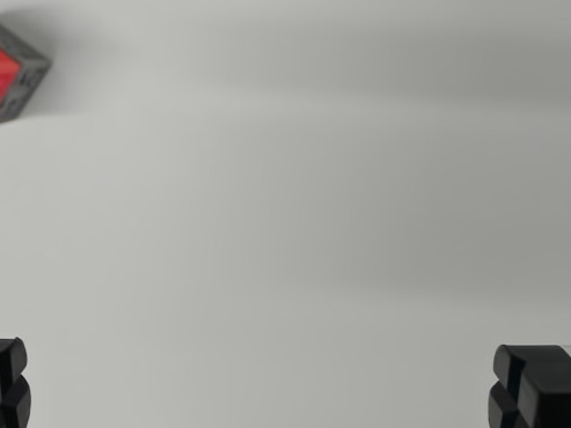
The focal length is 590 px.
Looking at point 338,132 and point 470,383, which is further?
point 470,383

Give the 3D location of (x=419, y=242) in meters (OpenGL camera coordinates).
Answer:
(0.107, -0.023, -0.472)

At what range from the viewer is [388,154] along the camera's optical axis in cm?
45.3

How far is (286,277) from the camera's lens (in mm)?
476

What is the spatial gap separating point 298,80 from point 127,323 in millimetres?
239

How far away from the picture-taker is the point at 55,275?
46.9cm

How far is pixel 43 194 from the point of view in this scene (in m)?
0.45

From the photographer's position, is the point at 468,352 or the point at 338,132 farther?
the point at 468,352

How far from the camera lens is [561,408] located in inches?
3.63

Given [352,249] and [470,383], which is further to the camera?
[470,383]

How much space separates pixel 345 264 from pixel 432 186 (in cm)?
9.2

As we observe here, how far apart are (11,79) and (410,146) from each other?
0.28 metres

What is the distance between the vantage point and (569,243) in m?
0.48

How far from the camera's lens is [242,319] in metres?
0.48

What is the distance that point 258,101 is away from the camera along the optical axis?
439 millimetres

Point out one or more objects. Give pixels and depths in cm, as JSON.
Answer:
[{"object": "grey cube", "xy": [28, 66], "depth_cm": 38.8}]

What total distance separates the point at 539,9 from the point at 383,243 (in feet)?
0.68

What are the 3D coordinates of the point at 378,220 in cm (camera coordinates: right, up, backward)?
(7.3, -0.5, -46.6)
